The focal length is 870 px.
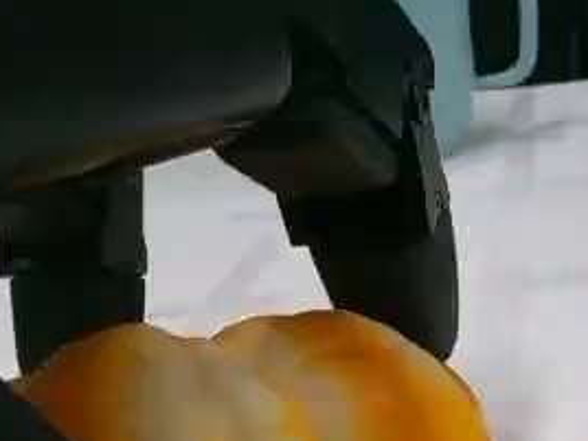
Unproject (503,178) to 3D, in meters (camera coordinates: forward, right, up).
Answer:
(0.341, 0.082, 0.016)

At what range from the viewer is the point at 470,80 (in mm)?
375

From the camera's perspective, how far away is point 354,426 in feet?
0.411

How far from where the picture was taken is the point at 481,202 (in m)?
0.320

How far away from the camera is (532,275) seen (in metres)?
0.250

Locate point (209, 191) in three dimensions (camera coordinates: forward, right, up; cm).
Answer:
(41.6, -4.0, 1.3)

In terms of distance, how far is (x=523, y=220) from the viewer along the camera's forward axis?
0.962 ft

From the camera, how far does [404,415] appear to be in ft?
0.424

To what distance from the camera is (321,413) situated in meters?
0.125

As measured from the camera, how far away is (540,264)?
0.839 ft

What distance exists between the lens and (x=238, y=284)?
29.1 centimetres
